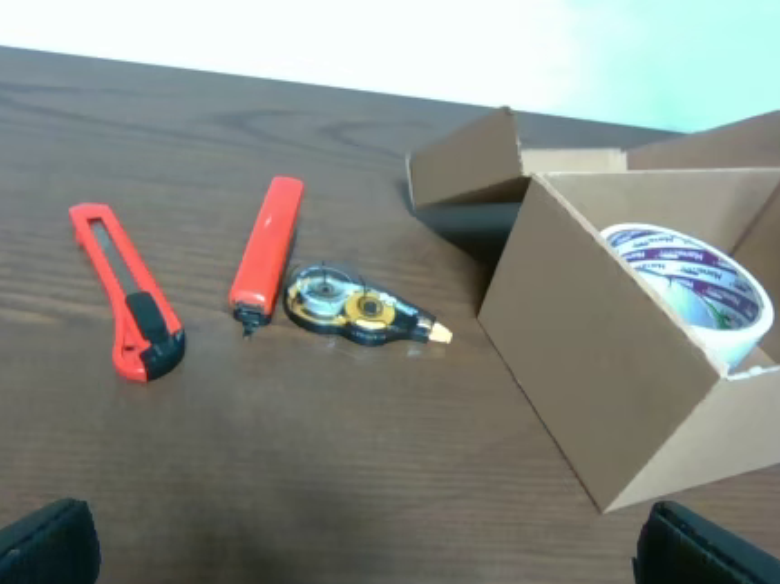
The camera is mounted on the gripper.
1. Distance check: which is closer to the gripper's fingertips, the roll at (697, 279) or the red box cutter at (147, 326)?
the red box cutter
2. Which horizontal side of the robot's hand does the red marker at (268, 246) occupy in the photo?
left
